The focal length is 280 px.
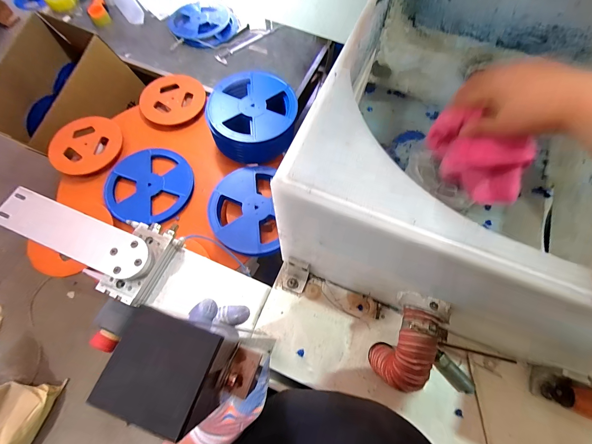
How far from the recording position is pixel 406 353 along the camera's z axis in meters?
0.335

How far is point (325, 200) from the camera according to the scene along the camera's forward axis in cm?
24.4

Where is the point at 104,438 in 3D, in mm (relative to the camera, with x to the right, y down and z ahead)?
(-883, 999, 1288)

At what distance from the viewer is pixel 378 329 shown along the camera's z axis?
44.3 cm

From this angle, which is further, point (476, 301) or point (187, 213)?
point (187, 213)

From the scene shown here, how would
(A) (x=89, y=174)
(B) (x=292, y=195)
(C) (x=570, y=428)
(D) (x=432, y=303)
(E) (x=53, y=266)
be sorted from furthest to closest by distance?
(A) (x=89, y=174), (E) (x=53, y=266), (C) (x=570, y=428), (D) (x=432, y=303), (B) (x=292, y=195)

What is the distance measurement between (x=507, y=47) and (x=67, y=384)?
6.045 feet

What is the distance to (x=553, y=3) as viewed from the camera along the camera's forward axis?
401mm

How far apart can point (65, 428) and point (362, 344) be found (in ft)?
4.980

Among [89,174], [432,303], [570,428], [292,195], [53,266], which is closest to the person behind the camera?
[292,195]

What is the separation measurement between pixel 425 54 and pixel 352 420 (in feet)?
1.974

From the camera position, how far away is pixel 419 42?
0.514 meters

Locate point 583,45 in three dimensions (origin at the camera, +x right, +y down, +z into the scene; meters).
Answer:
(0.443, -0.271, 0.429)

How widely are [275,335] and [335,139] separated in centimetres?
32.0

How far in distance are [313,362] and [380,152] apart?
329mm

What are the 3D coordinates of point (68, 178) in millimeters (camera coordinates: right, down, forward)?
(-827, -159, 1015)

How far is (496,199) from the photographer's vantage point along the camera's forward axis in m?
0.392

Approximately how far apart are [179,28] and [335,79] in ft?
4.807

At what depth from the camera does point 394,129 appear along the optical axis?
1.905 feet

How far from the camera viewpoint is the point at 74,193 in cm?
102.8

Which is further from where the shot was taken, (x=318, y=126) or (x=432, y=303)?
(x=432, y=303)

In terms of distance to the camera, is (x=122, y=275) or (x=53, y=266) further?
(x=53, y=266)

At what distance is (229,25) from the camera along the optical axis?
4.659 feet
